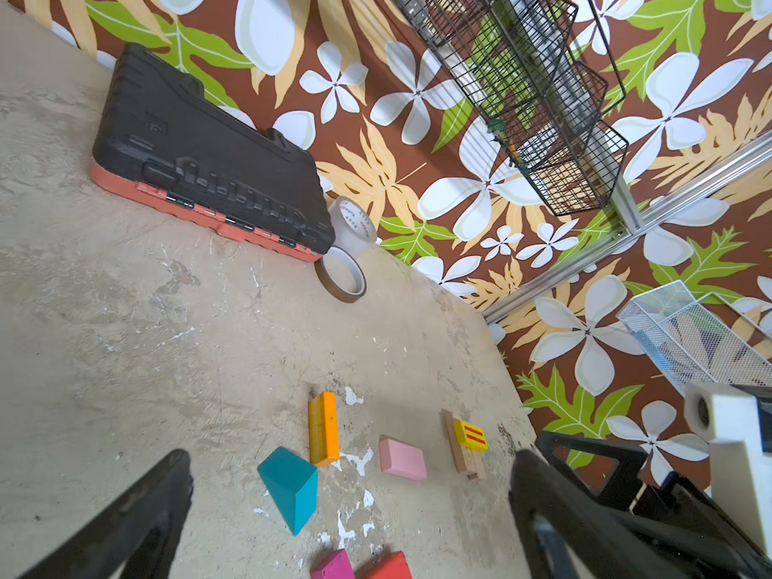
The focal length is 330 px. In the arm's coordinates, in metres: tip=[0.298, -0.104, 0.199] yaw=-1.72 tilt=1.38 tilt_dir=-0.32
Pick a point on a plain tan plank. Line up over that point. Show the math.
Plain tan plank: pixel (467, 464)
Going straight down, the gripper lands: below the picture
Offset right in the picture ≈ 0.368 m
Offset up in the picture ≈ 0.148 m
Picture right, in the arm's axes = (cos(yaw), sin(yaw)) = (cos(-1.72), sin(-1.72)) = (-0.149, -0.989)
Picture up, in the arm's axes = (-sin(yaw), cos(yaw)) = (0.989, -0.149)
Move = offset right · picture right + offset up · picture up = 0.368 · (-0.149, -0.989) + 0.148 · (0.989, -0.149) = (0.092, -0.386) m
Goal = tip + move = (0.298, -0.104) + (0.092, -0.386) = (0.390, -0.490) m
Length of the move = √(0.092² + (-0.386)²) = 0.397 m
Already lined up (within 0.02 m)? 0.397 ≥ 0.02, so no
